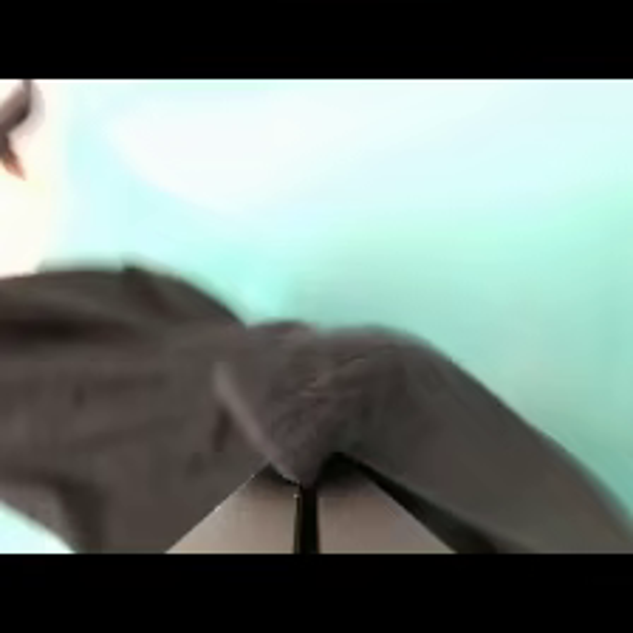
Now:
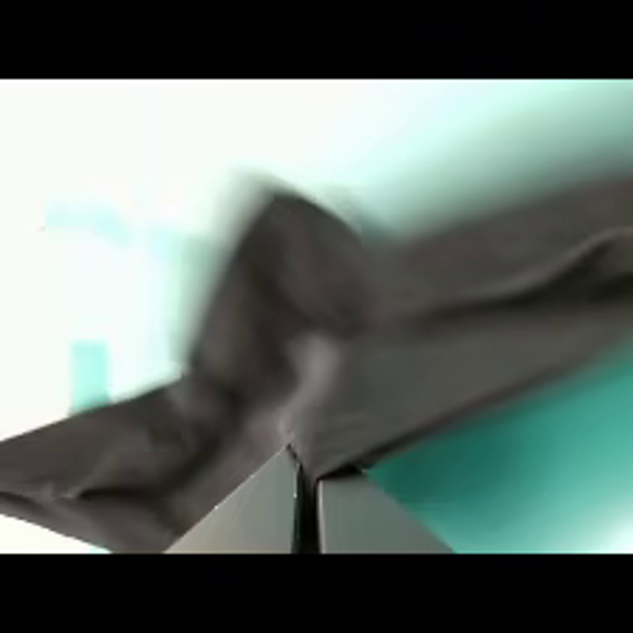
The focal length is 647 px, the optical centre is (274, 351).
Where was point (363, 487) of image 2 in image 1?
on the gripper
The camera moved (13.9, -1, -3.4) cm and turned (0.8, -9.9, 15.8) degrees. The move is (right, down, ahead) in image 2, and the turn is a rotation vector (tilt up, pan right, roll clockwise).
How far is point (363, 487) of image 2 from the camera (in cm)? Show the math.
In image 1: it moves with the camera, so can't triangulate
Depth by eye: about 15.6 cm
